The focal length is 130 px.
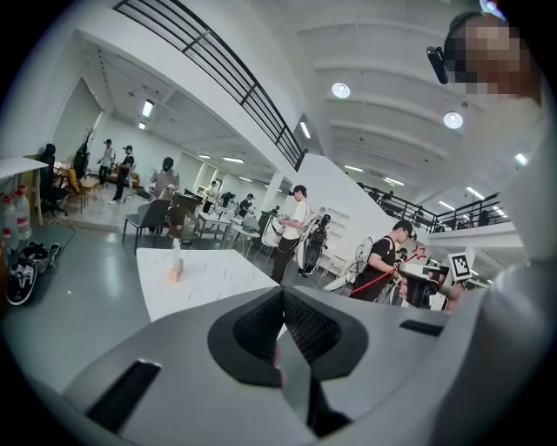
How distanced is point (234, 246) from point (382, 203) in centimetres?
609.0

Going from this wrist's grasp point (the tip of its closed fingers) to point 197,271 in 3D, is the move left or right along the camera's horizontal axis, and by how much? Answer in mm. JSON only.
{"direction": "left", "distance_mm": 436}

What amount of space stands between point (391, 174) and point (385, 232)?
509.2 cm

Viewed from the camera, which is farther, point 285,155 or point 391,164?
point 391,164

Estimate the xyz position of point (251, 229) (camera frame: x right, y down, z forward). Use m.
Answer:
(-0.485, 0.126, 2.236)

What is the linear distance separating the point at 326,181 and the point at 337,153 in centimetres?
440.0

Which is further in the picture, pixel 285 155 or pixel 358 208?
pixel 285 155

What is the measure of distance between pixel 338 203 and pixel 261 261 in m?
2.889

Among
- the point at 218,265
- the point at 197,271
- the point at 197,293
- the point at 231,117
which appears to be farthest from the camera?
the point at 231,117

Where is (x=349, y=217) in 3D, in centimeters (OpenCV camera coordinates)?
(211.0, -15.0, 373.2)

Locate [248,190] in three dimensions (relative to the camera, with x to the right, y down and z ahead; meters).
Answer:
(-1.382, -1.400, 5.581)

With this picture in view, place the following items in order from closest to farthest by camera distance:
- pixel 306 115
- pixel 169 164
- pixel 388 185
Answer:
pixel 169 164, pixel 306 115, pixel 388 185

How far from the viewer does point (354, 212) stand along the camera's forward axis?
3.693 m

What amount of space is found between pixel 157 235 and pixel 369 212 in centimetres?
532.8

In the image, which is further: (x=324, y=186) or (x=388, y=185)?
(x=388, y=185)

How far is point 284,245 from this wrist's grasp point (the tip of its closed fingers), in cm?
187.8

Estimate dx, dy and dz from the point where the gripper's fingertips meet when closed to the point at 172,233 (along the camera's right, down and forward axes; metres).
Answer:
(-1.469, 0.093, 1.390)

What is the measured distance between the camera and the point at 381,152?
5.082 meters

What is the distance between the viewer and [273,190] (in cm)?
400.2

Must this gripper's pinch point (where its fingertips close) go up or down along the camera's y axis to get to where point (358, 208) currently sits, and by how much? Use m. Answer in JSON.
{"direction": "up", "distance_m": 0.471}

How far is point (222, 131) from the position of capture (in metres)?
3.017

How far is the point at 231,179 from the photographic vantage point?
566.3 centimetres

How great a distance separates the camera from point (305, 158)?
466.9cm

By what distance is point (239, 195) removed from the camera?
5.596m

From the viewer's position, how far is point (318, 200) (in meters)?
4.174

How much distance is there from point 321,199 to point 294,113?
3072 millimetres

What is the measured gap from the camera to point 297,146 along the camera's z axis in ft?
14.504
